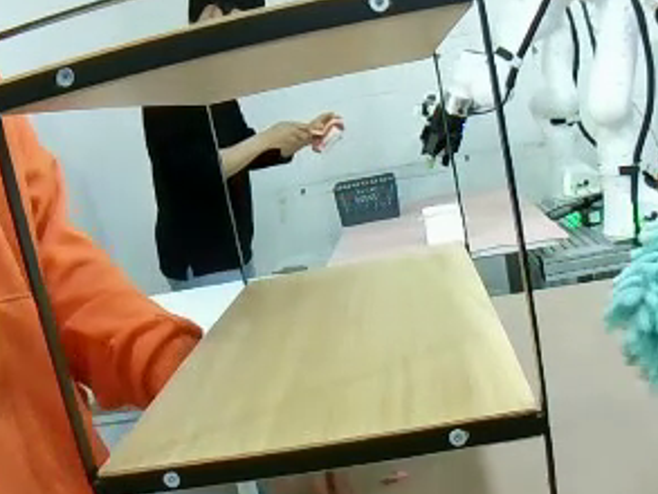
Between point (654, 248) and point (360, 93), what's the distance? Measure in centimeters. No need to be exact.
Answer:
Estimated: 319 cm.
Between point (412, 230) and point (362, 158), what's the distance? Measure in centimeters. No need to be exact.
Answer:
Estimated: 137 cm.
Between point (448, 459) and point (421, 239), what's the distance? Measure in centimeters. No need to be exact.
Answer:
Estimated: 152 cm.
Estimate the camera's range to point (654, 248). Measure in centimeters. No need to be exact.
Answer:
The camera is 48 cm from point (654, 248).
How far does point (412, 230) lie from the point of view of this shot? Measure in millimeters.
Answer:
Looks like 2321 mm.
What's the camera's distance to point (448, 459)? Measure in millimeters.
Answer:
I'd estimate 658 mm.
